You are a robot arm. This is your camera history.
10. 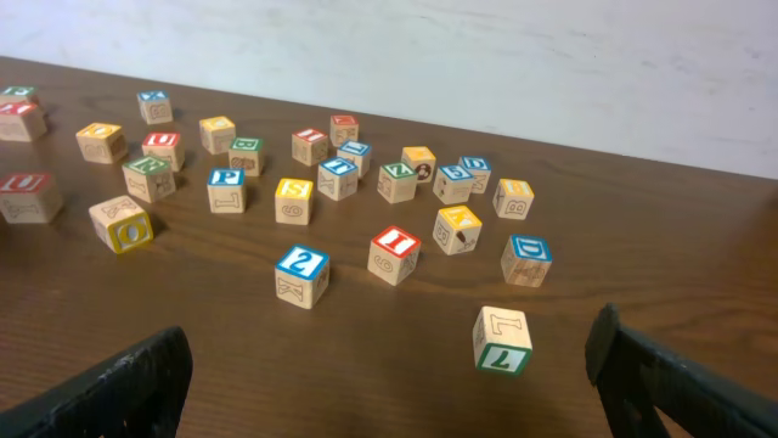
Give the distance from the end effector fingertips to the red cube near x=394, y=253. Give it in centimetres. 20.8
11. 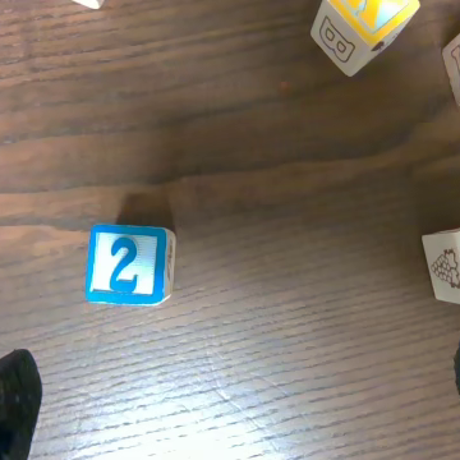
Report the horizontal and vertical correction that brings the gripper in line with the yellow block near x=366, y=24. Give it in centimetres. right: 5.2, up: 7.7
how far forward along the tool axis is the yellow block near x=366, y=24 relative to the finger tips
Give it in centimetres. 12.0
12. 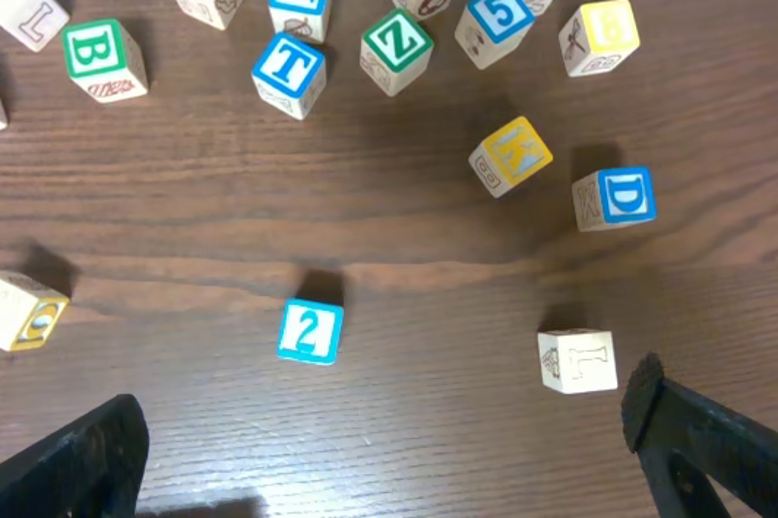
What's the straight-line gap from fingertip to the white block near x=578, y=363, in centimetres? 19.0
